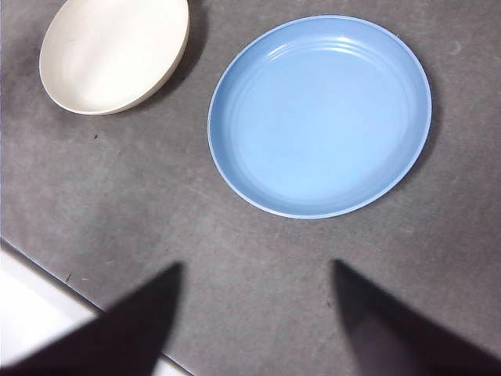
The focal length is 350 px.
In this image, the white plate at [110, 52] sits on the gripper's left.
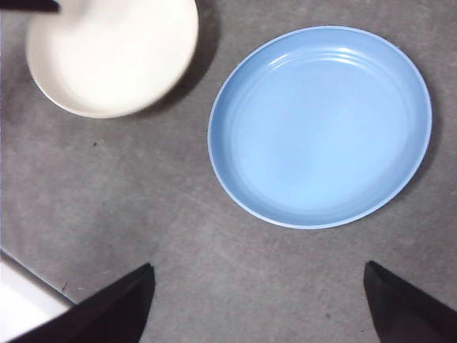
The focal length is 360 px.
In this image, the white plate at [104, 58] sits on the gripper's left.
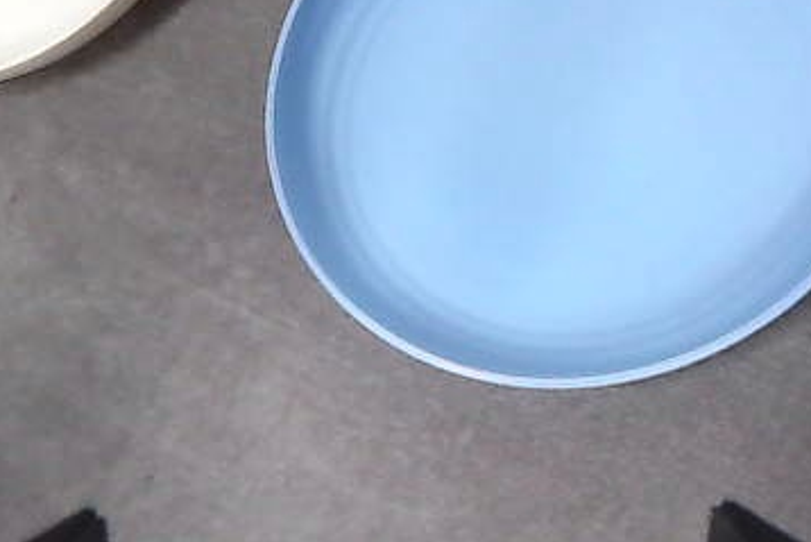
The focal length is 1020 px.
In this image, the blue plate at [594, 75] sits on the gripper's right.
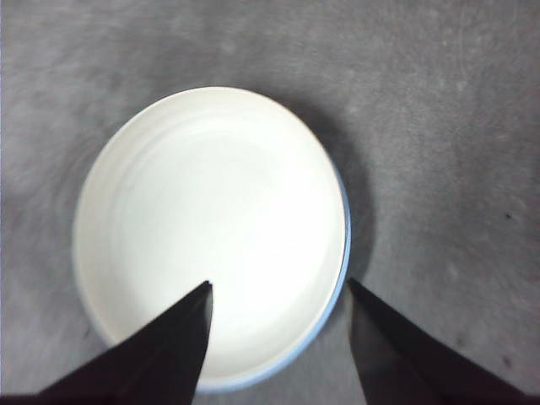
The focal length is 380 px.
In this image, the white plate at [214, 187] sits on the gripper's left.
